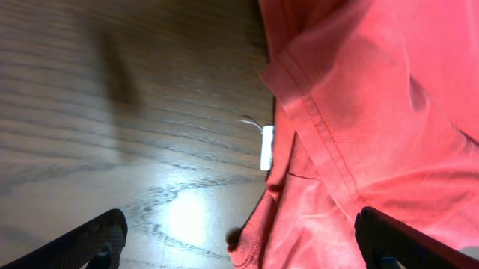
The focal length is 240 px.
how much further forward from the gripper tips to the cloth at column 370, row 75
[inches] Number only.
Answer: 3.0
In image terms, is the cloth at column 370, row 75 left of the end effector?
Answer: no
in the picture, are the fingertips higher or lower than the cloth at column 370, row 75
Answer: lower
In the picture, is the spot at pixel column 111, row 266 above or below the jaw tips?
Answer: below
